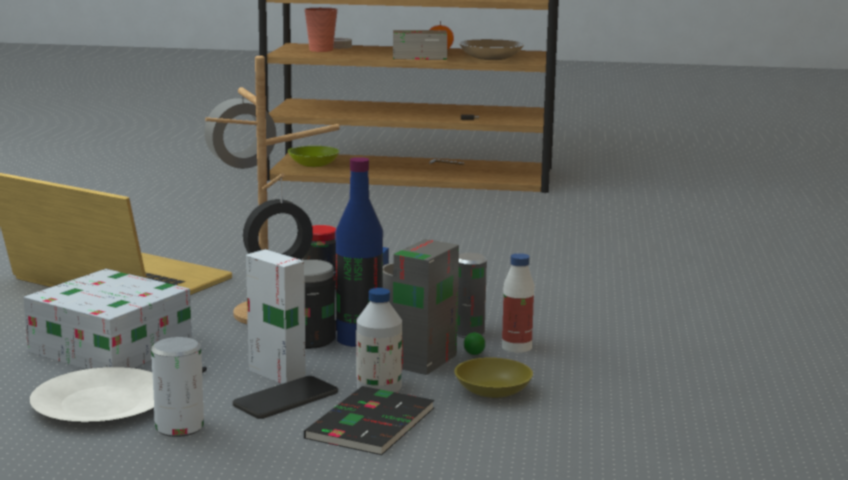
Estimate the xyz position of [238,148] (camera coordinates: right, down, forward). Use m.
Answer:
(-0.505, -0.249, 3.493)

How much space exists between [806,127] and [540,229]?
4.896 ft

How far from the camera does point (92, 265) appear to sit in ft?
7.352

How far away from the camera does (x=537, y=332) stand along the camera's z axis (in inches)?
84.38

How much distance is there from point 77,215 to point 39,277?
20.3cm

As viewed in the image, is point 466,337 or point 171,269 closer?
point 466,337

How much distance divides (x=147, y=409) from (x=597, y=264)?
3.446 ft

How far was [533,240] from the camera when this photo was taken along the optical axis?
2672 millimetres

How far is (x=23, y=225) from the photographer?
2294 millimetres

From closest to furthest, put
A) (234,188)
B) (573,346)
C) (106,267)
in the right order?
(573,346) < (106,267) < (234,188)

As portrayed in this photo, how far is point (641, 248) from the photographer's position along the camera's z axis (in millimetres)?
2626

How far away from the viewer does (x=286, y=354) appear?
6.221ft

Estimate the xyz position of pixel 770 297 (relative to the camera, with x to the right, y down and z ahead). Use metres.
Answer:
(0.631, 0.105, 2.336)

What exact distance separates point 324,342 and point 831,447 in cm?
78.9

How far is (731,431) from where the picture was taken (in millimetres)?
1776

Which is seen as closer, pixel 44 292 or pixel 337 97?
pixel 44 292

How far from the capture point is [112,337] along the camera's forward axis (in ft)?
6.283

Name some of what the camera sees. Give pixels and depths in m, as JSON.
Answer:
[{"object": "ball", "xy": [474, 343], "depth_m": 2.020}]
